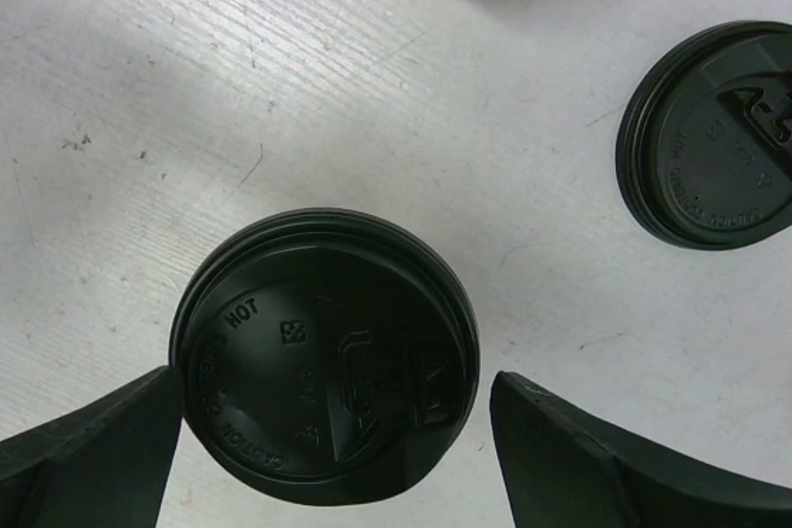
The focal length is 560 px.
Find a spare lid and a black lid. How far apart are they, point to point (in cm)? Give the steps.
Spare lid: pixel (725, 134), depth ≈ 21.5 cm
Black lid: pixel (323, 357), depth ≈ 14.8 cm
Difference across the image ≈ 17.4 cm
Depth difference = 21.5 - 14.8 = 6.7 cm
Distance = √(difference across the image² + depth difference²) = √(17.4² + 6.7²) = 18.6 cm
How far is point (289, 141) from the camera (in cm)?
23.0
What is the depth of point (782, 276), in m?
0.25
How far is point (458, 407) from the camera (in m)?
0.15
